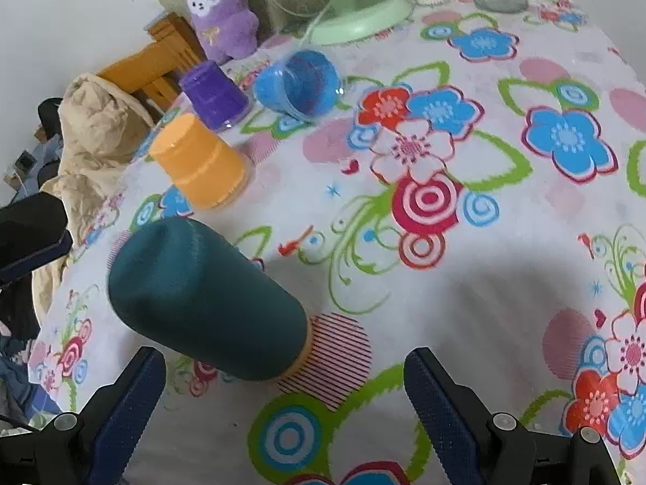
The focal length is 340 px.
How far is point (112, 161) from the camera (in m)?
0.784
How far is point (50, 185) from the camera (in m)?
0.673
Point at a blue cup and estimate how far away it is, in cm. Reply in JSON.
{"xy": [300, 86], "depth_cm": 32.9}
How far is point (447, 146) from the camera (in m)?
0.223
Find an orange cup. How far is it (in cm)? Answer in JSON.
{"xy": [199, 163], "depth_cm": 27.6}
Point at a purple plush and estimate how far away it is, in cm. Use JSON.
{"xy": [224, 22], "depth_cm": 48.2}
